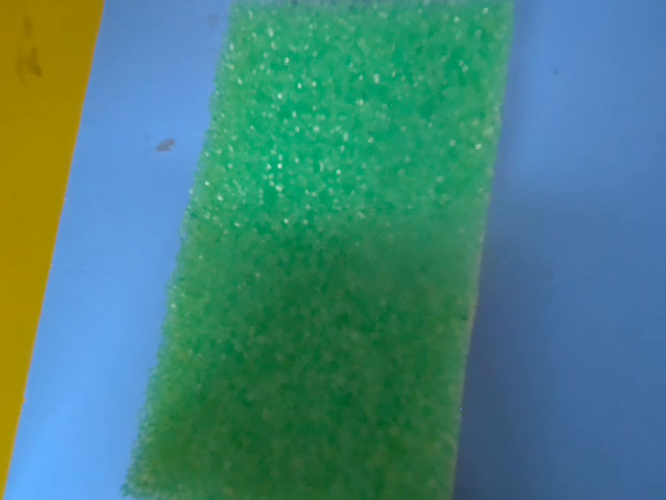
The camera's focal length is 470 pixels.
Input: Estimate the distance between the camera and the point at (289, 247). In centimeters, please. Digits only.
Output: 10.7
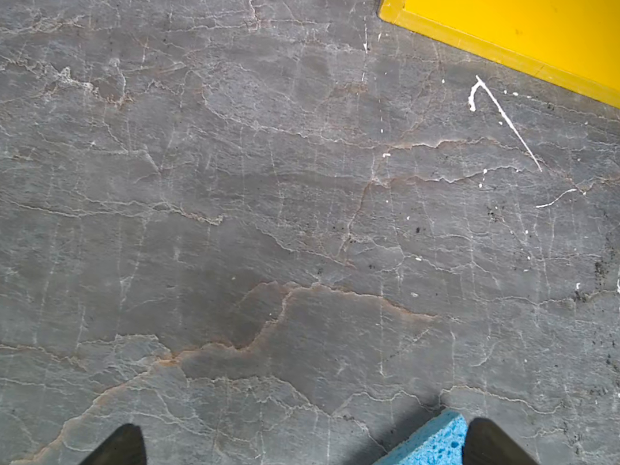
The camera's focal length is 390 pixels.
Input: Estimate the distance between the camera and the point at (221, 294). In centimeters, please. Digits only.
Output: 19.2
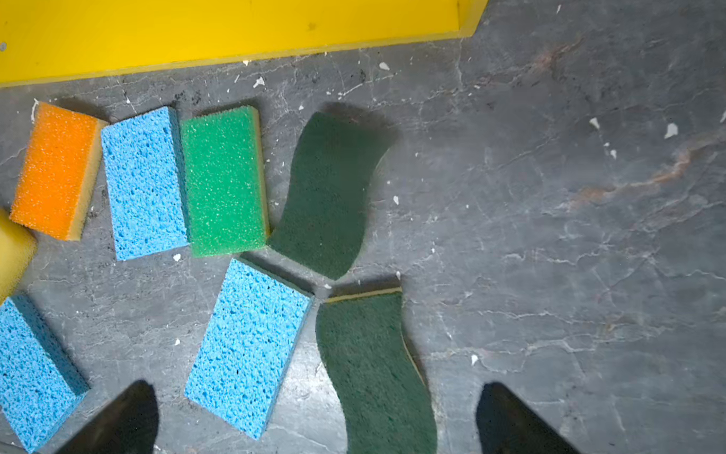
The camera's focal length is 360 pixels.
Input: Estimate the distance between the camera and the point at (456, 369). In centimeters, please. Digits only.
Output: 29.4
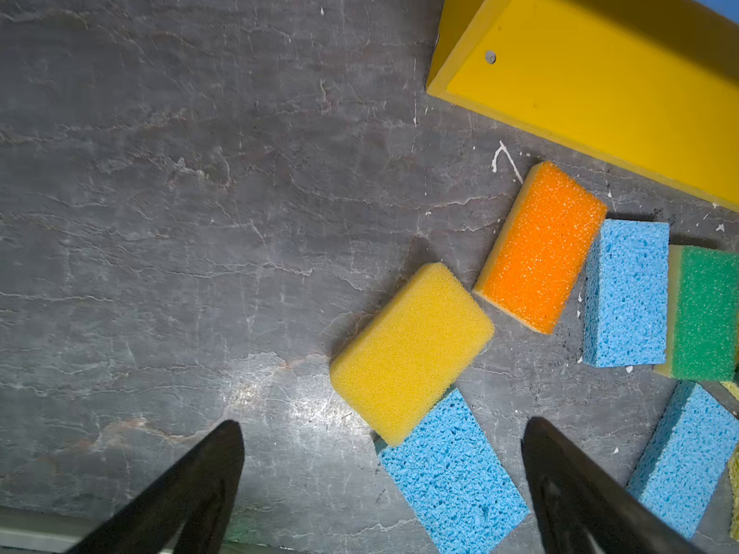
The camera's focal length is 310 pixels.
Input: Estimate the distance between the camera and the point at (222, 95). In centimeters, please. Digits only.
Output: 21.8
